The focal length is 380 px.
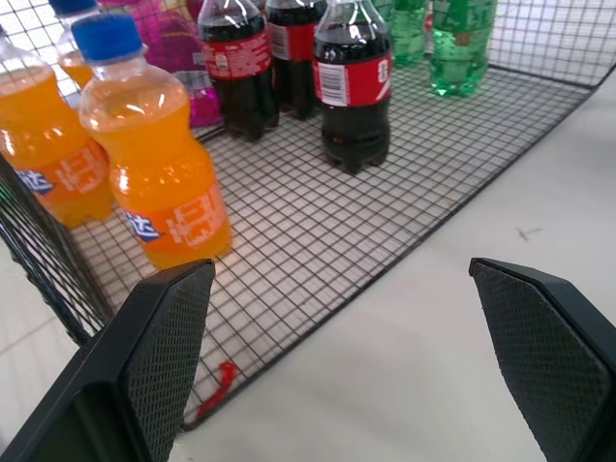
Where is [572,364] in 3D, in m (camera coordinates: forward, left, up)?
(0.065, -0.046, -0.023)

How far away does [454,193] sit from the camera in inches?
11.69

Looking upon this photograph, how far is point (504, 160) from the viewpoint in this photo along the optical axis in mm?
322

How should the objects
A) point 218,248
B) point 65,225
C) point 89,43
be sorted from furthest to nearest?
1. point 65,225
2. point 218,248
3. point 89,43

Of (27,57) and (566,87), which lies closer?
(27,57)

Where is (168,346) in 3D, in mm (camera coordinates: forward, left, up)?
(72, 27, -22)

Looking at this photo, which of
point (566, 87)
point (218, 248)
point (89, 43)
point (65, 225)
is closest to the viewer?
point (89, 43)

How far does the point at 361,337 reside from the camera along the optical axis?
0.213m

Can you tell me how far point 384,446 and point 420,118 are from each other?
0.315 meters

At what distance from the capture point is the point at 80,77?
257 mm

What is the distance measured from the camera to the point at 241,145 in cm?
38.0

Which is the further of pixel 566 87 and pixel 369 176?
pixel 566 87

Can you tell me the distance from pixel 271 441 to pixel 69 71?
0.870ft

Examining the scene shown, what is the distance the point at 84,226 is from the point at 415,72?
400 millimetres

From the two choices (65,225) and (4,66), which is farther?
(65,225)

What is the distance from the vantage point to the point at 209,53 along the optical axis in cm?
32.0

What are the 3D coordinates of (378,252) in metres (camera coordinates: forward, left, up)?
(0.259, -0.048, -0.015)

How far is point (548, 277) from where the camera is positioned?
8.0 cm

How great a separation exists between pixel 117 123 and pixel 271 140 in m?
0.208

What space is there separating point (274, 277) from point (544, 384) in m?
0.194

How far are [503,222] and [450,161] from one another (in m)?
0.084

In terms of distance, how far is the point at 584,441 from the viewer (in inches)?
2.45

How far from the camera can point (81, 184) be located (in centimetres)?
29.2
